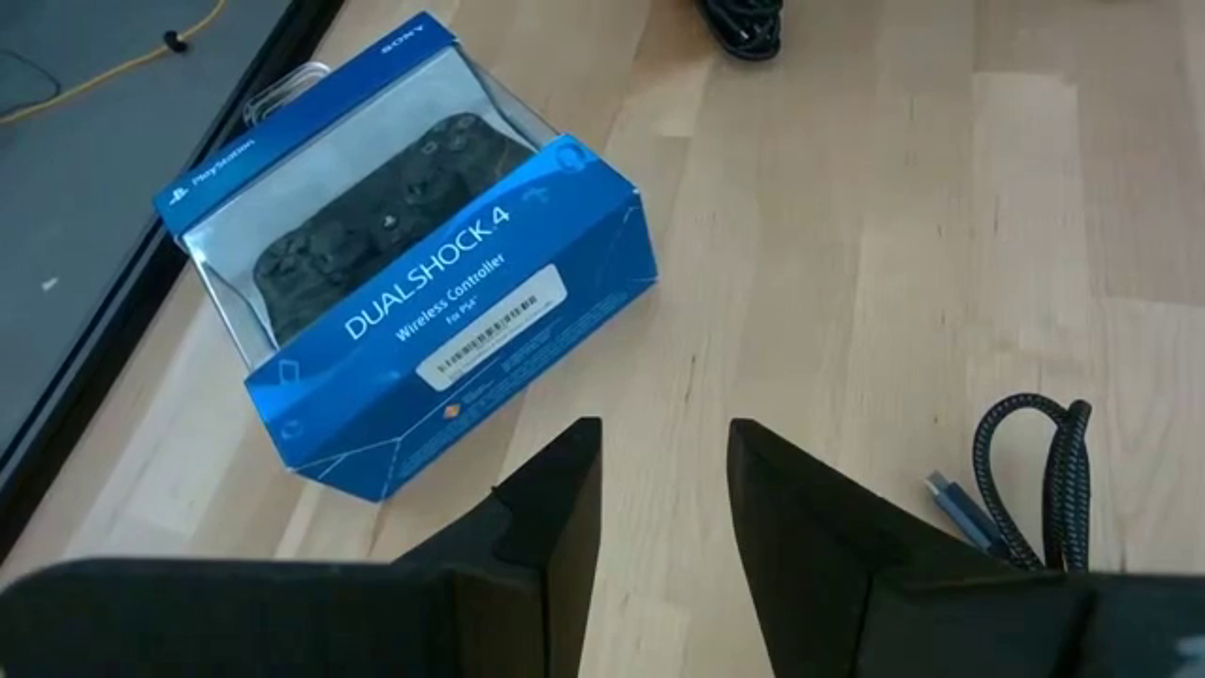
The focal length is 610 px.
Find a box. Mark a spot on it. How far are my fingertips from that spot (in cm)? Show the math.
Where the fingertips would meet: at (664, 452), depth ~ 11.0 cm
Box: at (411, 307), depth ~ 23.9 cm
Forward = object depth - fingertip depth = 23.9 - 11.0 = 12.9 cm
Right of the fingertips ~ -8.7 cm
Down from the fingertips ~ -3.4 cm
Distance = sqrt(forward**2 + right**2 + down**2) = sqrt(12.9**2 + (-8.7)**2 + (-3.4)**2) = 15.9 cm
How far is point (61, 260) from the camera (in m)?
1.67
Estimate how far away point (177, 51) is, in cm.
204.8
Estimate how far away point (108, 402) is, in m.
0.33
